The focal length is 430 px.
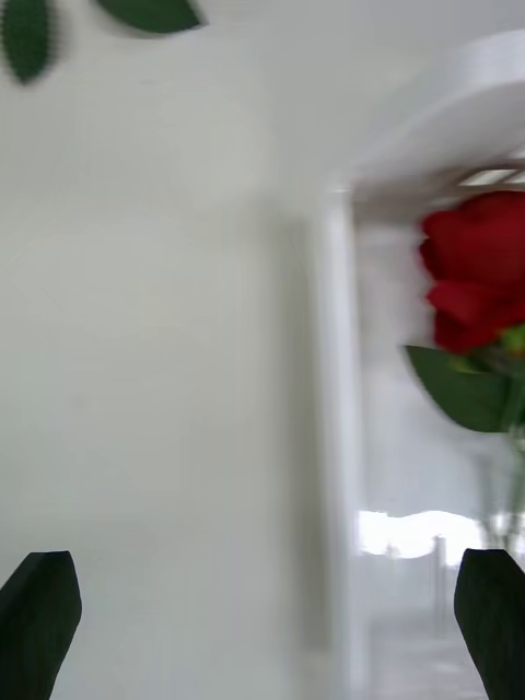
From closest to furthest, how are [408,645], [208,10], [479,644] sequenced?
1. [479,644]
2. [208,10]
3. [408,645]

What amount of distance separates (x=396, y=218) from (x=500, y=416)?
0.416 feet

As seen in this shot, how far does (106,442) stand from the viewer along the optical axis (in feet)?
0.84

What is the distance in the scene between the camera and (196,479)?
0.26m

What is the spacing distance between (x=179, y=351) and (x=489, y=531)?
8.81 inches

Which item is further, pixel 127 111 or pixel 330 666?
pixel 330 666

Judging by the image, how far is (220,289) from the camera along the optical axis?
0.25 metres

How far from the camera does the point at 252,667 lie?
28.4cm

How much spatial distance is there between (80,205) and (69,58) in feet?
0.25

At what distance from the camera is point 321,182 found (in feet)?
0.79

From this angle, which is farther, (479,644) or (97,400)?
(97,400)

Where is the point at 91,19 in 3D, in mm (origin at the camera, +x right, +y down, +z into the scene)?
(-86, -174, 222)

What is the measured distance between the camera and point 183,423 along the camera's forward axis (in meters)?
0.26

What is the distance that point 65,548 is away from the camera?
265mm

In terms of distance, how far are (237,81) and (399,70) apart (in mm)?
89

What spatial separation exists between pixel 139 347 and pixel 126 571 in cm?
14.3

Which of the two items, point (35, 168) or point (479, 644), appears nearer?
point (479, 644)

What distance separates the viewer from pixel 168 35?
22.5 cm

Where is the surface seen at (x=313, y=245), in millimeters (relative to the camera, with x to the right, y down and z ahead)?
(32, -60, 245)

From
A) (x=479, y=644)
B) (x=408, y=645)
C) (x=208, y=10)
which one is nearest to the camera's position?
(x=479, y=644)

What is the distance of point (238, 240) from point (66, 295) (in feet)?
0.34

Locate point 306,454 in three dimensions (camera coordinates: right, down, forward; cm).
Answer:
(3.1, 6.3, 26.3)

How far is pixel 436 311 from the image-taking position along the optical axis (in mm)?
238
